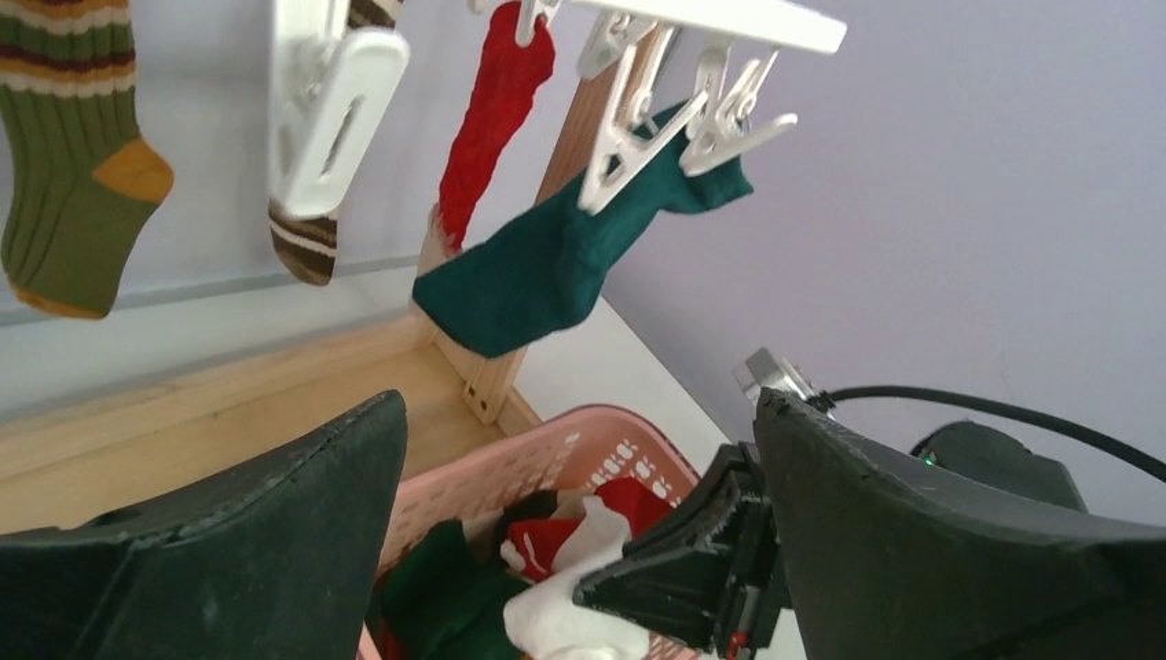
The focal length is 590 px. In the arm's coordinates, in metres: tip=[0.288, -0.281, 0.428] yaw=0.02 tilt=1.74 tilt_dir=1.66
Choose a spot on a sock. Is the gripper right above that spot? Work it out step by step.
Sock: at (58, 48)
Spot straight below the gripper: below the picture
Error right in the picture ≈ -0.269 m
Error up in the picture ≈ 0.242 m
Picture right, in the arm's axes = (cos(yaw), sin(yaw)) = (cos(0.02), sin(0.02)) = (1.000, 0.020)
Picture up, in the arm's axes = (-sin(yaw), cos(yaw)) = (-0.020, 1.000)
Move = error right × picture right + error up × picture up = -0.269 × (1.000, 0.020) + 0.242 × (-0.020, 1.000) = (-0.274, 0.237) m
New position = tip + move = (0.288, -0.281) + (-0.274, 0.237) = (0.014, -0.044) m
Distance to move = √((-0.274)² + 0.237²) = 0.362 m
Lined up (within 0.02 m)? 0.362 ≥ 0.02, so no
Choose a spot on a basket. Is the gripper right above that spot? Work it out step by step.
Basket: at (597, 446)
Spot straight below the gripper: below the picture
Error right in the picture ≈ 0.138 m
Error up in the picture ≈ 0.235 m
Picture right, in the arm's axes = (cos(yaw), sin(yaw)) = (cos(0.02), sin(0.02)) = (1.000, 0.020)
Picture up, in the arm's axes = (-sin(yaw), cos(yaw)) = (-0.020, 1.000)
Move = error right × picture right + error up × picture up = 0.138 × (1.000, 0.020) + 0.235 × (-0.020, 1.000) = (0.133, 0.238) m
New position = tip + move = (0.288, -0.281) + (0.133, 0.238) = (0.421, -0.043) m
Distance to move = √(0.133² + 0.238²) = 0.273 m
Lined up (within 0.02 m)? 0.273 ≥ 0.02, so no
